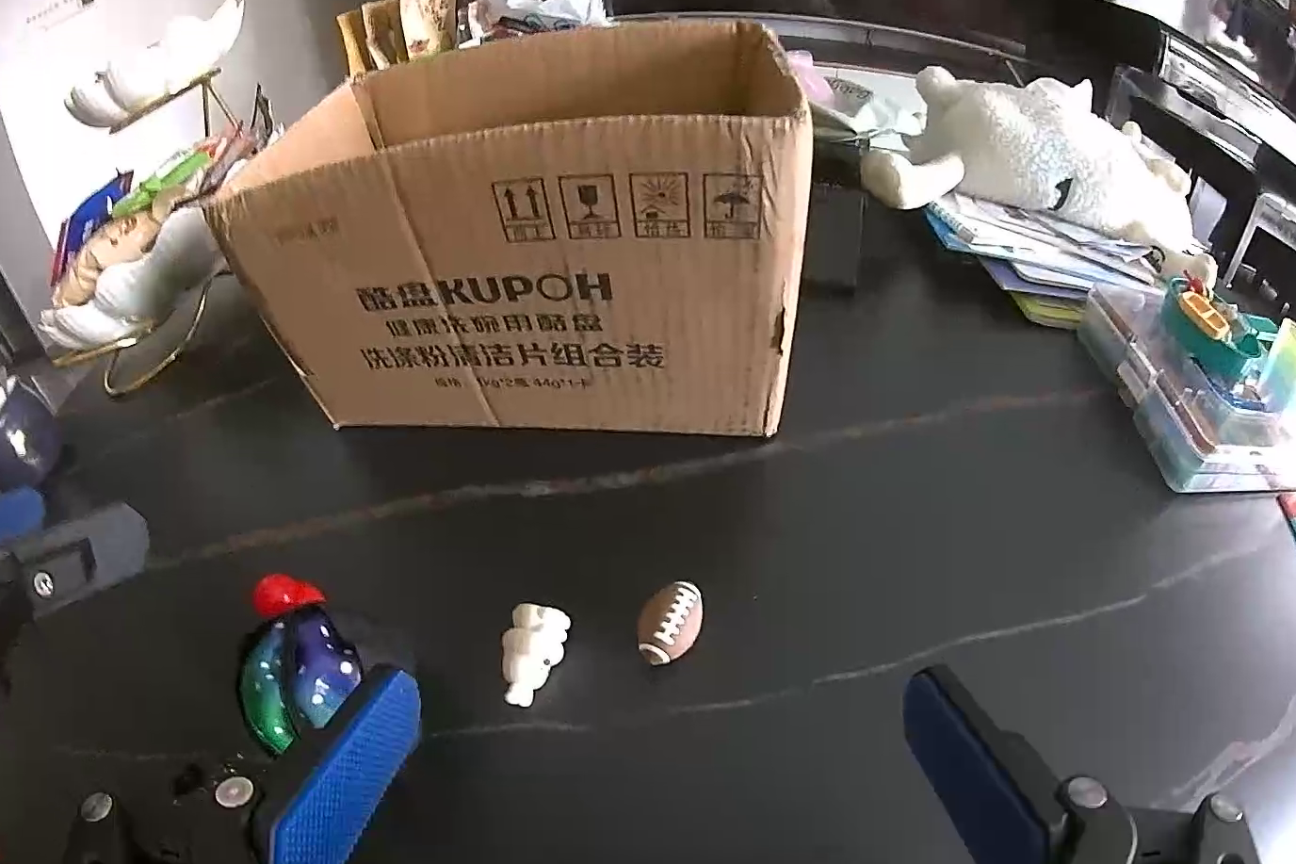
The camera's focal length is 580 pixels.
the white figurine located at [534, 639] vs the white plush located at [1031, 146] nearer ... white figurine
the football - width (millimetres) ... 21
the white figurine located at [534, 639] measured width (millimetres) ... 20
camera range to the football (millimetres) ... 189
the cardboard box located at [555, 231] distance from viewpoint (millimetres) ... 171
